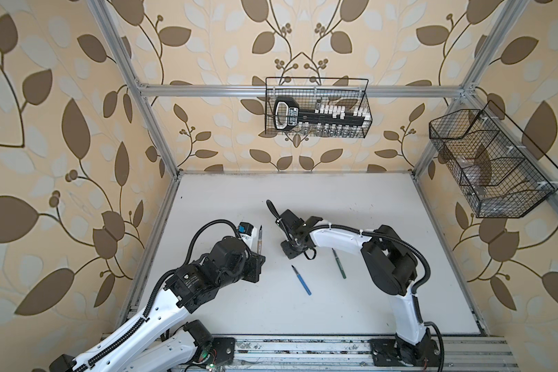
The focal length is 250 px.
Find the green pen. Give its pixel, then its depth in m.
(344, 276), 0.899 m
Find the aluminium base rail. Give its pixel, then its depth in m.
(387, 355), 0.727 m
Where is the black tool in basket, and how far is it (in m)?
(288, 114), 0.846 m
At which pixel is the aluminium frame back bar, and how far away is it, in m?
(143, 90), 0.930 m
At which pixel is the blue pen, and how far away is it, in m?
(302, 280), 0.885 m
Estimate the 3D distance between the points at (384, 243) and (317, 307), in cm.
38.7
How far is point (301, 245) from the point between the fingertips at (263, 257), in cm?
12.1
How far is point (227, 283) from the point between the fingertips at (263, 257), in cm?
18.0
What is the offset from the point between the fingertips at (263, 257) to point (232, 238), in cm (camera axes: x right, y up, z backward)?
-5.8, 8.4, 17.2
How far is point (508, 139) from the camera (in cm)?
72.7
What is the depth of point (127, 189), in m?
0.901
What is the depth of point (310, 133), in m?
0.892
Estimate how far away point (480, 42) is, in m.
0.820
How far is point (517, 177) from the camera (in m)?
0.699
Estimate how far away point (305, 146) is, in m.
1.140
